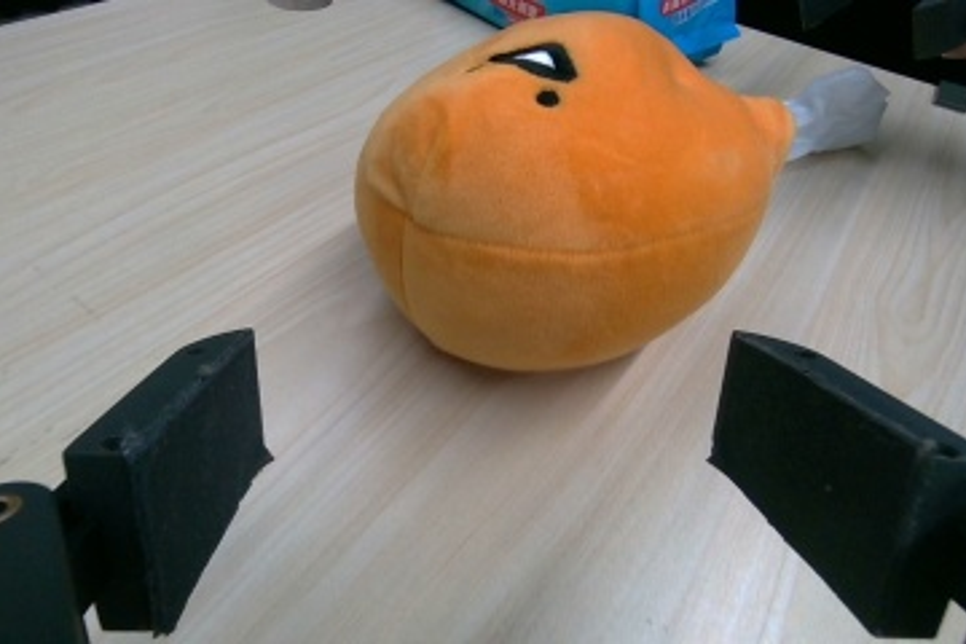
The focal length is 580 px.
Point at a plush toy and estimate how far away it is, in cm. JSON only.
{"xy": [570, 167], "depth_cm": 14.1}
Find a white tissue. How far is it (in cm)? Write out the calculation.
Pixel: (838, 108)
Edge pixels: (827, 75), (843, 146)
Span in the image = sqrt((843 - 827)**2 + (146 - 75)**2) = 73 px
Physical span ~ 4.2 cm
Depth = focal length * physical span / span in the image = 580 * 4.2 / 73 = 33.4 cm
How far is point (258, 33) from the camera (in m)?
0.399
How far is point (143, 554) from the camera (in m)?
0.065
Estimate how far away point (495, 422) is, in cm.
19.8
